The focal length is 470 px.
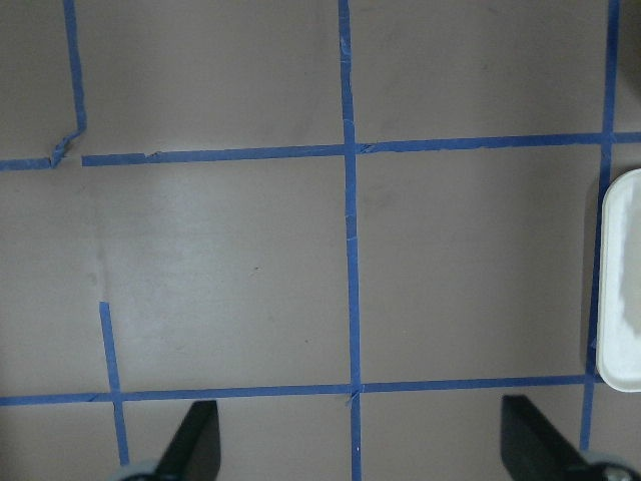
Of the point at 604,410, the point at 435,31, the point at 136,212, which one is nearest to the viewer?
the point at 435,31

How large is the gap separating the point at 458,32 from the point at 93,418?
52.0 cm

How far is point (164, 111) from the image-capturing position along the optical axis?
42.7cm

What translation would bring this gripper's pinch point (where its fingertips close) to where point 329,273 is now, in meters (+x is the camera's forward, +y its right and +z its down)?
(0.294, -0.006, -0.026)

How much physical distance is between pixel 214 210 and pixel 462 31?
27.7cm

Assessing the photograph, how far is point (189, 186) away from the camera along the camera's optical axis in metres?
0.439

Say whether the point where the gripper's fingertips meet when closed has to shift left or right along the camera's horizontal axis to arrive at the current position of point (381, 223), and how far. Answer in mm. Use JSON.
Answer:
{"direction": "right", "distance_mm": 44}

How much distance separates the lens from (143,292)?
0.457 meters

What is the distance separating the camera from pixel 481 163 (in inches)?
17.08

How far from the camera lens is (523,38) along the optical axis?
0.414 m

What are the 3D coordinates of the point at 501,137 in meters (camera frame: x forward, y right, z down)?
(0.430, 0.165, -0.095)

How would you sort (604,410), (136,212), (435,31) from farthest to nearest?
(604,410)
(136,212)
(435,31)

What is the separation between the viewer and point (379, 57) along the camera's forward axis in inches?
16.43

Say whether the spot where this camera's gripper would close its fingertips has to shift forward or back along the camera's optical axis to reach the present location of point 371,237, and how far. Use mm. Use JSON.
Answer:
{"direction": "forward", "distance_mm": 287}

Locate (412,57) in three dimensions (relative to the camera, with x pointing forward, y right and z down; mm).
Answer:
(417, 80, -164)

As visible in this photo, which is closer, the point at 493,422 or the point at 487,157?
the point at 487,157

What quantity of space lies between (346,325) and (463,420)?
0.160m

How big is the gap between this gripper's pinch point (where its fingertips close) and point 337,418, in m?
0.346

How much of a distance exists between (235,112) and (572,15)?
312mm

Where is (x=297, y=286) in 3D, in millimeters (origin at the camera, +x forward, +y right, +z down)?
(457, -24, 45)

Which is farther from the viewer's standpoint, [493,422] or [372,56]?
[493,422]

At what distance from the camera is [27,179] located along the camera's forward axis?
1.436 ft

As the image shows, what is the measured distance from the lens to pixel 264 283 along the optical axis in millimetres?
456

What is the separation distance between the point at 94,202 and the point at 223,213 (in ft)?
0.402

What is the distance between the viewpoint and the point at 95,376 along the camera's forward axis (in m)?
0.475

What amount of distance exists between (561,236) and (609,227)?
0.147 feet
